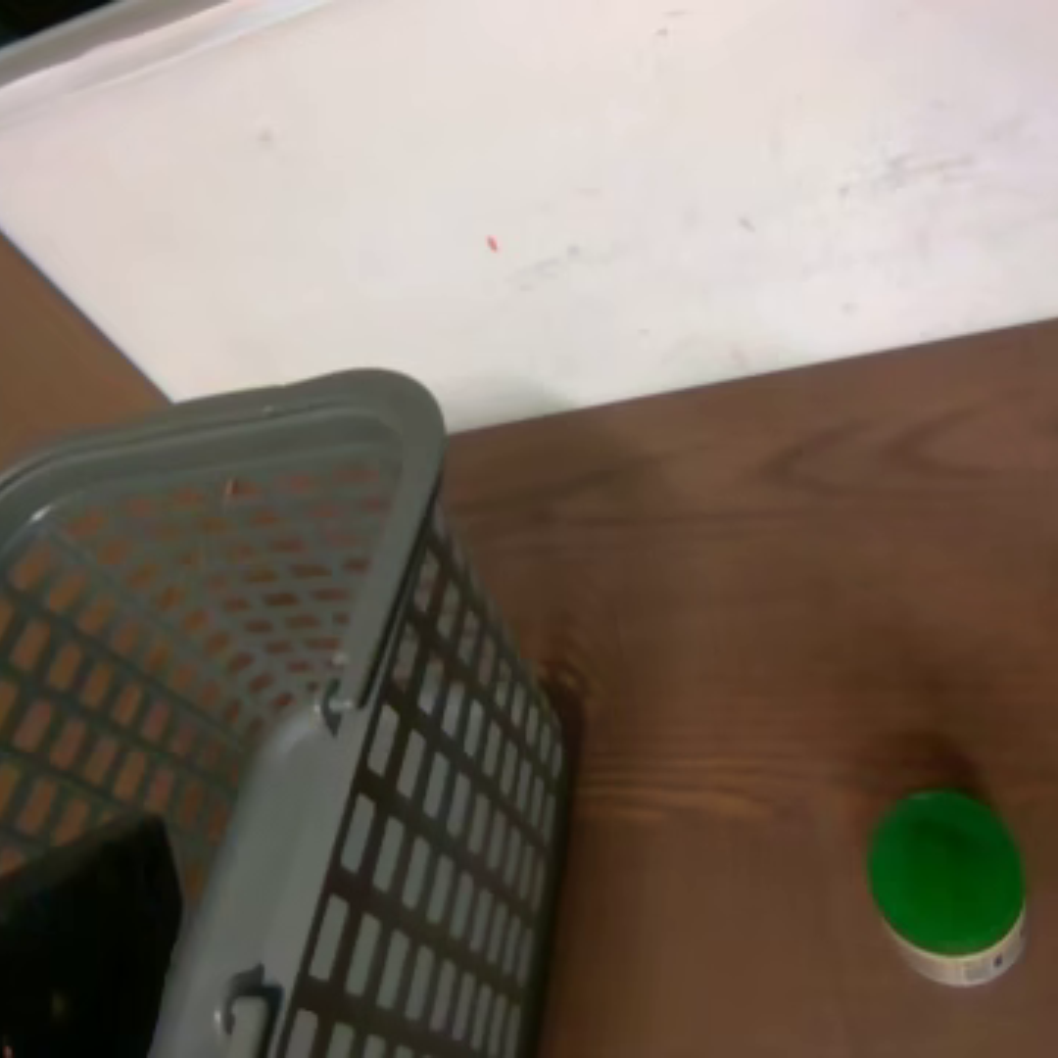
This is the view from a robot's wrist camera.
**15 cm wide hole, the green-lidded jar pass or not
Yes or no?**
yes

**The green-lidded jar, length end to end? In centimetres, please. Number only.**
8.8

**From this vantage point, how far off is the green-lidded jar? In centimetres, please. Number only.**
41.6

